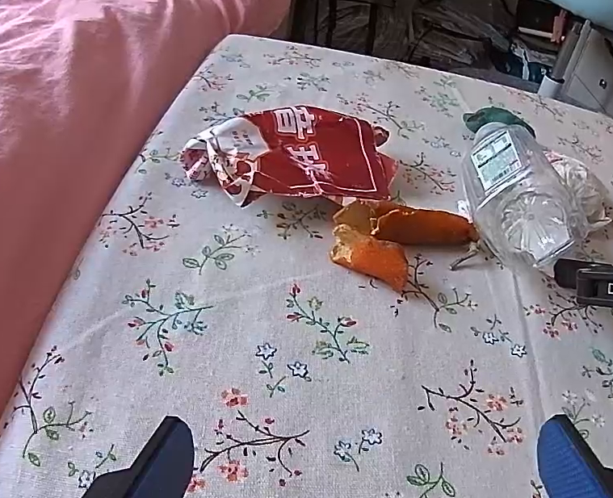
(1) Is point <262, 209> nearer to the point the photo was taken from than point <487, 18>?
[1] Yes
[2] No
Solution: 1
(2) Tell me how far into the scene point <335, 378> sits, measured from the camera.
[1] 39.0 cm
[2] 7.4 cm
[3] 12.9 cm
[4] 22.4 cm
Solution: 4
(3) From the camera, how far is point <149, 391>?
[1] 4.8 cm
[2] 20.5 cm
[3] 12.7 cm
[4] 7.8 cm
Solution: 2
(4) Measure how far point <487, 18> and point <140, 89> are from each other.
[1] 81.7 cm
[2] 154.2 cm
Solution: 2
(5) I'd like the distance from the camera to point <560, 147>.
[1] 43.9 cm
[2] 27.9 cm
Solution: 1
